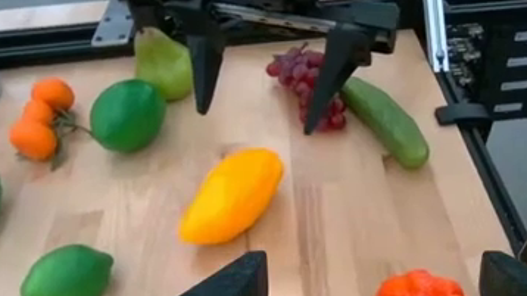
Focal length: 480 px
Input: How wide is the orange-yellow oval fruit at [228, 205] where the fingers would close on it? No need to be exact.
Output: About 6 centimeters.
Input: What's the overall length of the orange-yellow oval fruit at [228, 205]? No need to be exact.
Output: About 10 centimeters.
Input: Tell me: the orange-yellow oval fruit at [228, 205] or the cucumber at [370, 102], which is nearer the camera?
Output: The orange-yellow oval fruit.
Input: Please estimate how far the cucumber at [370, 102] lies from the orange-yellow oval fruit at [228, 205]. No need to be exact.
Output: About 20 centimeters.
